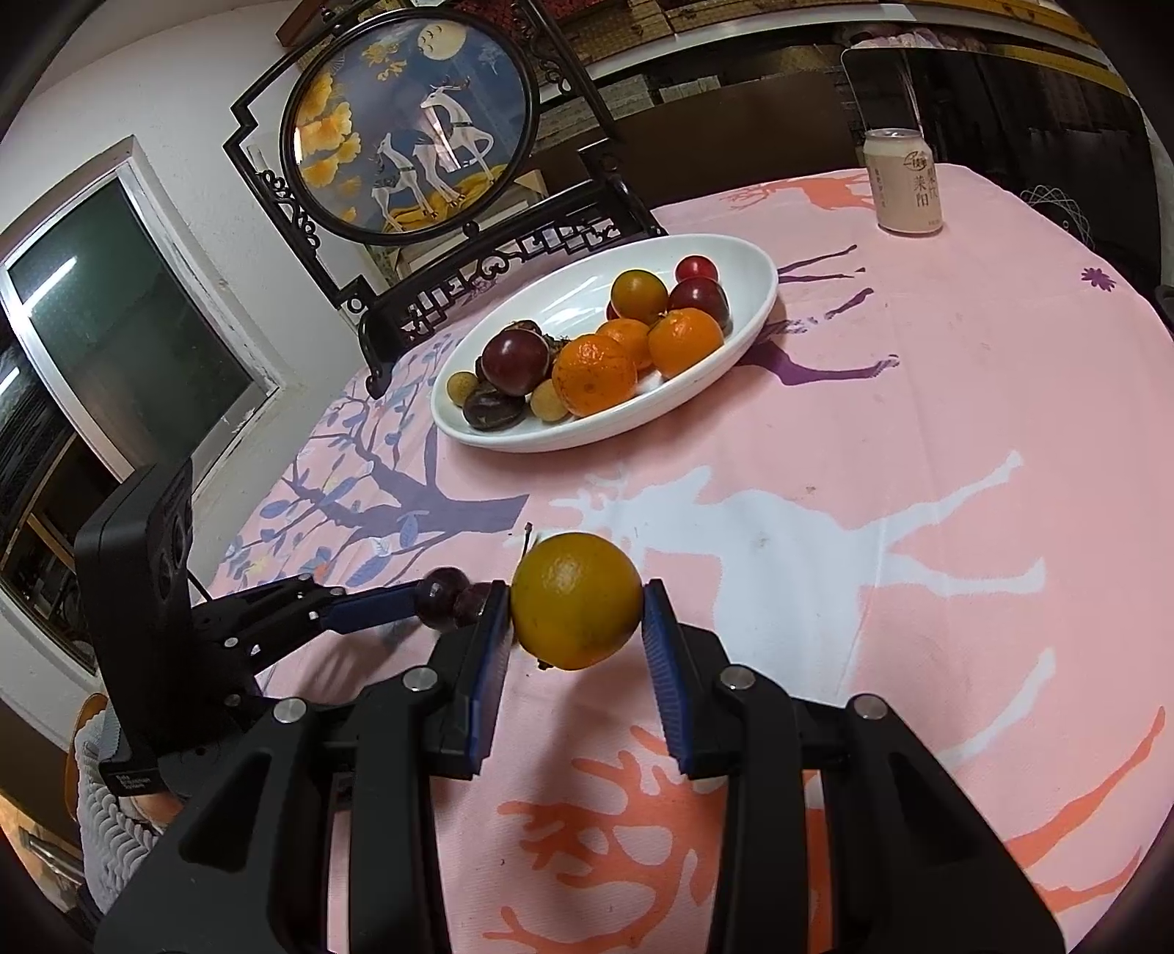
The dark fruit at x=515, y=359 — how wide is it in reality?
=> The dark fruit at x=515, y=359: about 4.0 cm.
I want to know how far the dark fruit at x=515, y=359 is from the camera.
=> Somewhere near 25.0 cm.
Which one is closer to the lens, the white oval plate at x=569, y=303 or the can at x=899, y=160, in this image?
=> It looks like the can is nearer.
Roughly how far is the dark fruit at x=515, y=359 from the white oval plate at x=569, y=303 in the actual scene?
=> Around 15.8 cm.
